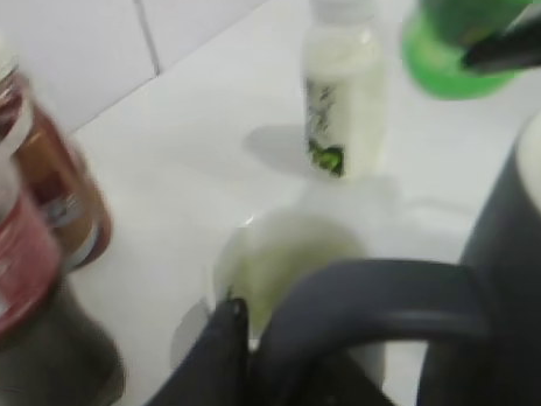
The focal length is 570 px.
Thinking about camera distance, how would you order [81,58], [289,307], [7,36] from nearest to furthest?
[289,307], [7,36], [81,58]

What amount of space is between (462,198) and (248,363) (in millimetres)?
327

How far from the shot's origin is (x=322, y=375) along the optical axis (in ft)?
0.281

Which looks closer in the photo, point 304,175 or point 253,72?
point 304,175

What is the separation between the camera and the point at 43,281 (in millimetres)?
235

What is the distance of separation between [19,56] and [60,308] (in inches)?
10.10

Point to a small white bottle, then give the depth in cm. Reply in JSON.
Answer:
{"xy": [344, 79], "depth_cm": 35.0}

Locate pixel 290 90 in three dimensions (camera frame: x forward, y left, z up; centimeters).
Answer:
(50.2, -1.8, 9.9)

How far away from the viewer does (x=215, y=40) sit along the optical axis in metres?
0.573

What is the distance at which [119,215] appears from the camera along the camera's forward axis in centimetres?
42.0

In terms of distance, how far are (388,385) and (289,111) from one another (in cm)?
24.9

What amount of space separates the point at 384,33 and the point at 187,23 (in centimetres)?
18.8

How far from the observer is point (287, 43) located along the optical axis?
55.5 cm

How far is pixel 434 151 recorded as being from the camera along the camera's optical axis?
0.430 metres

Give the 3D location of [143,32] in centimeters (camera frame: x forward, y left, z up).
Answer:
(51.1, 11.4, 15.4)

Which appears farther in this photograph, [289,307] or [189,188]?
[189,188]

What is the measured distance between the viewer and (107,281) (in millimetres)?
378

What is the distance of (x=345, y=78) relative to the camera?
1.147 ft
